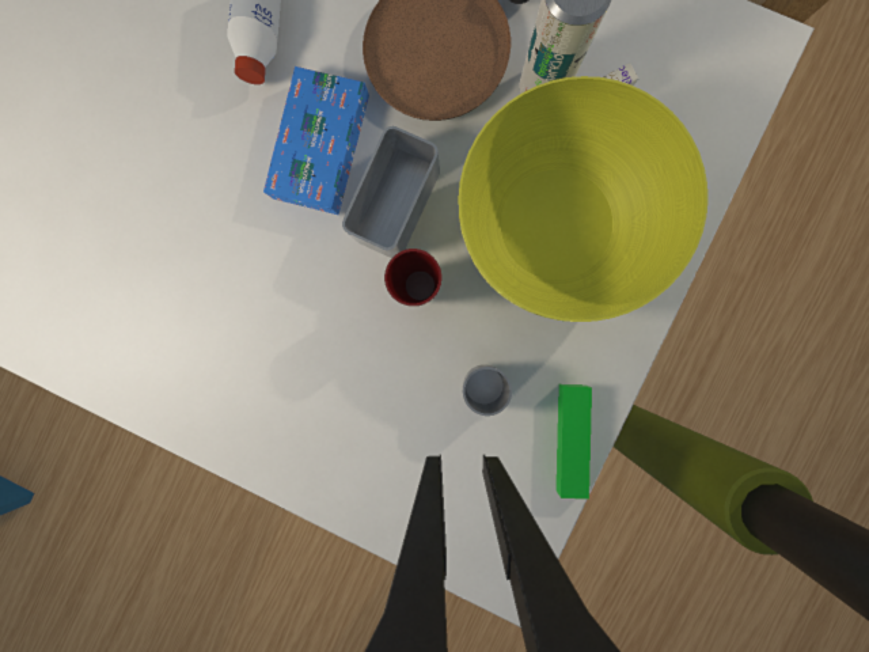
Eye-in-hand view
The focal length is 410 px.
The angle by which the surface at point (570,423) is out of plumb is 90 degrees.
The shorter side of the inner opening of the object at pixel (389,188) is 5.4 cm.
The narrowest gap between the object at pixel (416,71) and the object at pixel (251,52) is 9.3 cm.
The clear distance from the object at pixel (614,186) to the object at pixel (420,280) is 2.9 cm.
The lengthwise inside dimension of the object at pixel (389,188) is 11.1 cm.
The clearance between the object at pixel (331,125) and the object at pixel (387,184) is 2.5 cm.
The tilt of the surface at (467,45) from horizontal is 0 degrees.
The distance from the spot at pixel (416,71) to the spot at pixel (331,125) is 11.4 cm.
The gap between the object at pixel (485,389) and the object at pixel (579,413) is 5.7 cm.
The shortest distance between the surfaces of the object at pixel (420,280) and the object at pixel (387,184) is 1.5 cm.
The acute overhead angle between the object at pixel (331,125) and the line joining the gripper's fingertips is 76 degrees.
